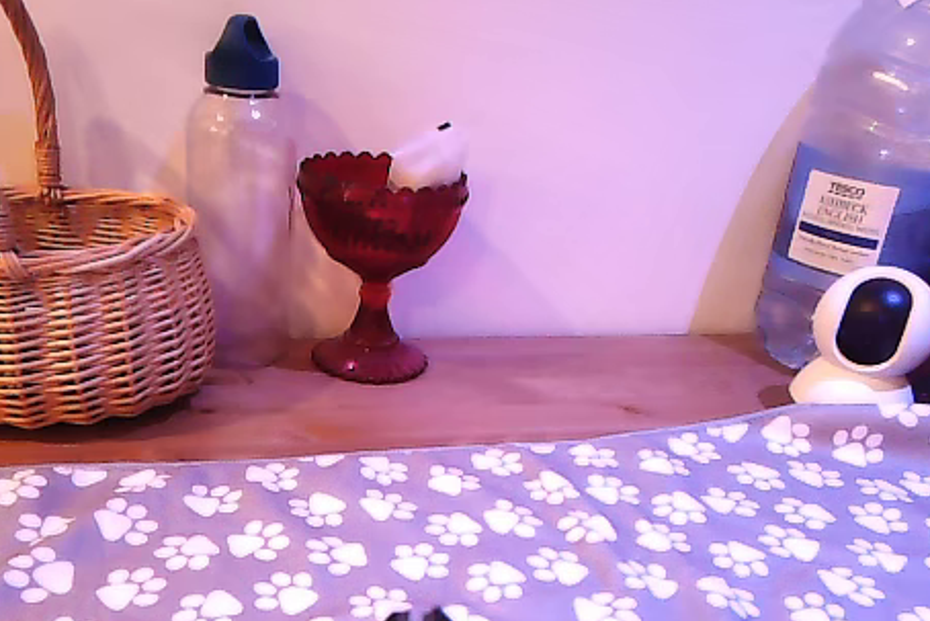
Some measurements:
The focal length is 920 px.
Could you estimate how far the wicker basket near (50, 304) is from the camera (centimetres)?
46 centimetres or so.

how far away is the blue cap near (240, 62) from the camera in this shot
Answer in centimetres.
Approximately 52 centimetres.

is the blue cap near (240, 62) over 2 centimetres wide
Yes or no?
yes

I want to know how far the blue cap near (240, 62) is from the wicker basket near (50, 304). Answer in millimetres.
Roughly 179 millimetres in a straight line.

